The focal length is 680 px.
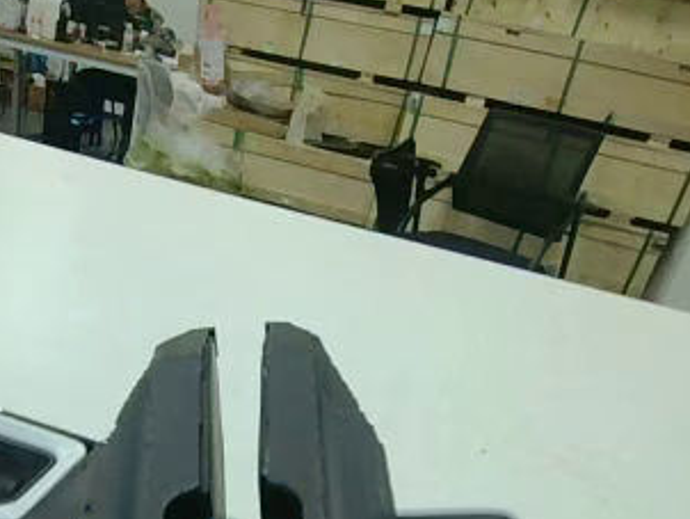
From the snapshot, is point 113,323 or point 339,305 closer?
point 113,323

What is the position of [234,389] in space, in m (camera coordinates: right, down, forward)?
(-0.048, 0.057, 0.291)

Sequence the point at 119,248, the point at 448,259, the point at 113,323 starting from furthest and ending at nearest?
the point at 448,259 → the point at 119,248 → the point at 113,323

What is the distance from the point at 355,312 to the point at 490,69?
2.619 m

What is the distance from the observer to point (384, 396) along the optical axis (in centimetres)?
32.4

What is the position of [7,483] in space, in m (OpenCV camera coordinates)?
(-0.086, 0.057, 0.158)

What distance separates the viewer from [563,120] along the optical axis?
9.269 ft

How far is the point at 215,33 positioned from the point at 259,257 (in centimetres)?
285.0

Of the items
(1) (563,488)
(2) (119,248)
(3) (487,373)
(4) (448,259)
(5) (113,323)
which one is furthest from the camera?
(4) (448,259)

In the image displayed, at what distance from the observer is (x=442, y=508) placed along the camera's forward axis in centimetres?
24.8

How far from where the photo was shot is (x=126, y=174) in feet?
2.248

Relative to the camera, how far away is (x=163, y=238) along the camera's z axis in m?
0.494

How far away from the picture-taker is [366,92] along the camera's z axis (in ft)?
9.958

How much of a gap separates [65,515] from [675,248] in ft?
9.366

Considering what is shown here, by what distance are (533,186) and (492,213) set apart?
160 millimetres

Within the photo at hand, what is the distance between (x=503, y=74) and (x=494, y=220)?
62.1 centimetres

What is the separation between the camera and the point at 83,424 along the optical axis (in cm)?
23.2

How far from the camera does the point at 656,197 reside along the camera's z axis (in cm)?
275.8

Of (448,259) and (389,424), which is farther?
(448,259)

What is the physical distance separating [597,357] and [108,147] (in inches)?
139.90

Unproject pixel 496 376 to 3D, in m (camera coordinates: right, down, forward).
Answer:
(0.083, 0.065, 0.386)

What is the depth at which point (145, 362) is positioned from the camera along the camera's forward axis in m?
0.294
